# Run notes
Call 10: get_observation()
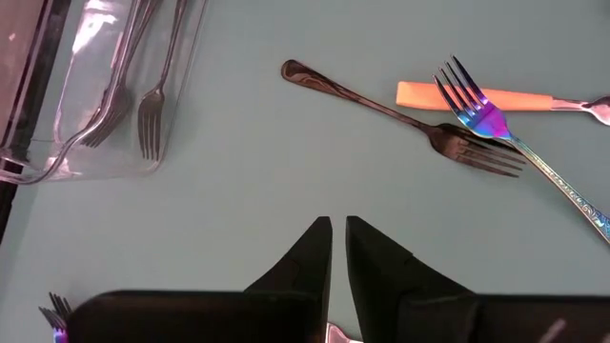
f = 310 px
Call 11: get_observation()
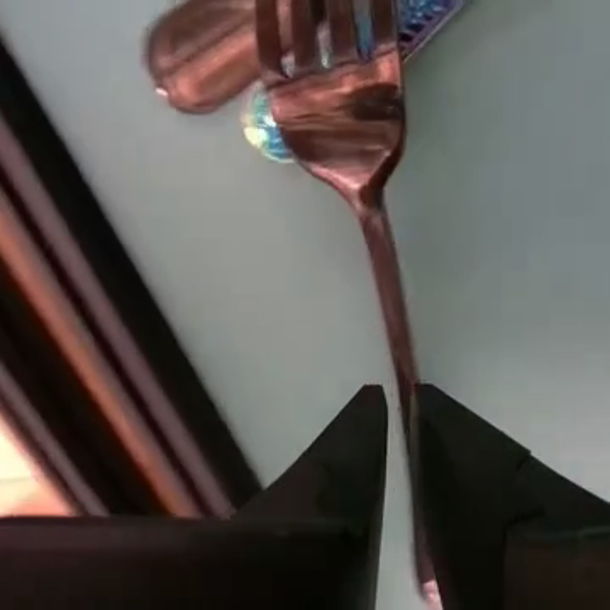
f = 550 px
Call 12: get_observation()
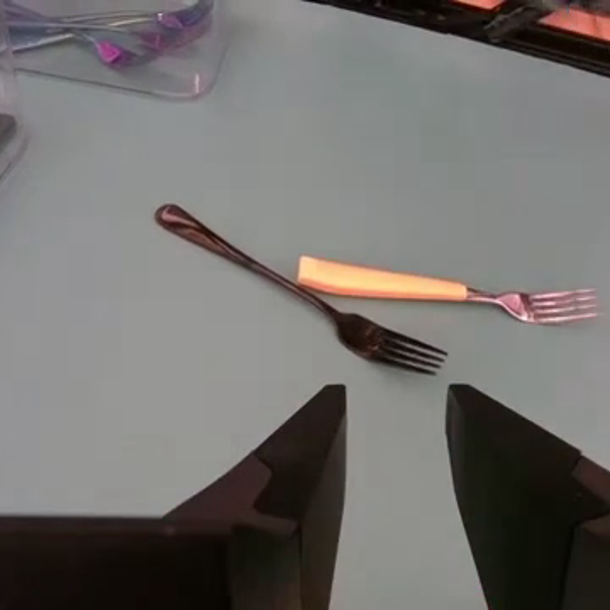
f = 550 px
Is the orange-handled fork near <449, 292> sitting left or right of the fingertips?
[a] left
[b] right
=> [b]
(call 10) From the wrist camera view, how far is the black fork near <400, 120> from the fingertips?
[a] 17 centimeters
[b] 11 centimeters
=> [a]
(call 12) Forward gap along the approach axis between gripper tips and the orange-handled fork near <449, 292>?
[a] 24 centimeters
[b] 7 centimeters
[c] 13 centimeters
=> [a]
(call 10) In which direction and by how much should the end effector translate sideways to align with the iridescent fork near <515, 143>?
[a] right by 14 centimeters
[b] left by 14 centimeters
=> [a]
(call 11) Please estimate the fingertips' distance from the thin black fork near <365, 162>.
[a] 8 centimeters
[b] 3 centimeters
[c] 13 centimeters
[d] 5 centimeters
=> [d]
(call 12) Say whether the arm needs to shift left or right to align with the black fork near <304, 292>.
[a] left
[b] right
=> [a]
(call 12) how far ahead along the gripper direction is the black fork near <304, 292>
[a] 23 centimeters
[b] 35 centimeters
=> [a]
